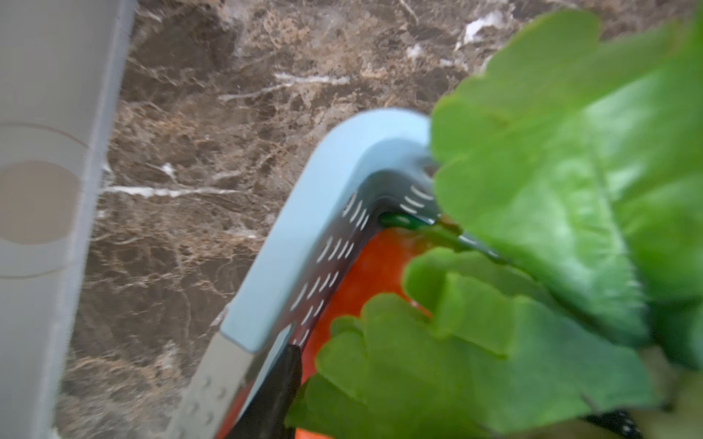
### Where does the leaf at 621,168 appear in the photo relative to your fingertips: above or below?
In the photo, the leaf at 621,168 is above the fingertips.

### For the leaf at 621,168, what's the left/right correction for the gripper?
I'd say 4.9 centimeters to the right.

